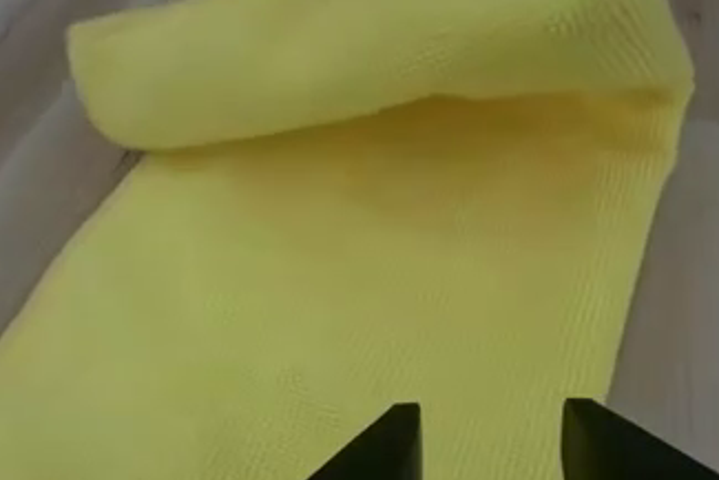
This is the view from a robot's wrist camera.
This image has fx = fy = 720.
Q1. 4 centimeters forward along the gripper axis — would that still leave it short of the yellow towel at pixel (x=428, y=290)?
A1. yep

